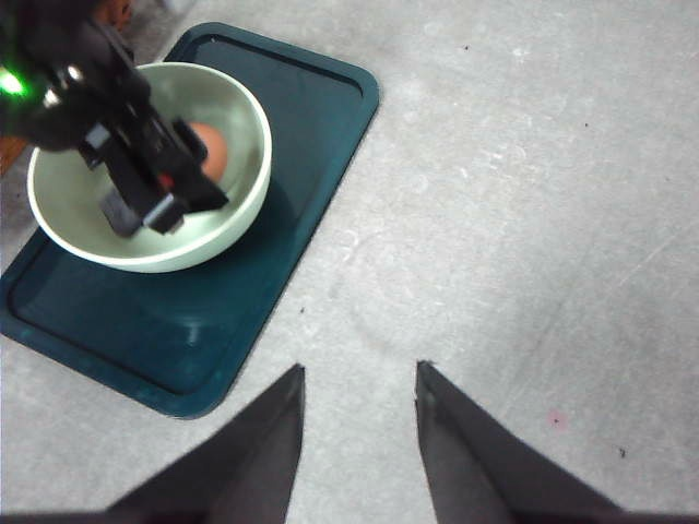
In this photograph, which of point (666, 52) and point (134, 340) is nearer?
point (134, 340)

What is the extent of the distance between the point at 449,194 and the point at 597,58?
0.17 metres

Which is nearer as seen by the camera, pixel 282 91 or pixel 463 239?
pixel 463 239

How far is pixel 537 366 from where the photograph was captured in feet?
0.95

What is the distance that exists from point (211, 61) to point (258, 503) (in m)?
0.36

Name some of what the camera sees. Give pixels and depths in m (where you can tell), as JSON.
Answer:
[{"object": "bowl", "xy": [235, 213]}, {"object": "egg", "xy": [209, 147], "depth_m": 0.300}]

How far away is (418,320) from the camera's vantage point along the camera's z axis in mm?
300

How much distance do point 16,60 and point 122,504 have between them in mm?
186

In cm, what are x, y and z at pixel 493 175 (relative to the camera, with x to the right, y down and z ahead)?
(9.2, -5.8, 33.8)

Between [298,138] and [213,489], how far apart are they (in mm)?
303

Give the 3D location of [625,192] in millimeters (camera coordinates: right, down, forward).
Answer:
(177, -45, 330)

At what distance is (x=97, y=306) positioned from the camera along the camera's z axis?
30.5 centimetres

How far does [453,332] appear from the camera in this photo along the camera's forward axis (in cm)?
29.7

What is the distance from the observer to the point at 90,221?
295 millimetres

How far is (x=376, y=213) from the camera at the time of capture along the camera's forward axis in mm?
329

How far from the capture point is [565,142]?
1.138 ft

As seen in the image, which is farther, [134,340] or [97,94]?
[134,340]

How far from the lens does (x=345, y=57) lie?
381 millimetres
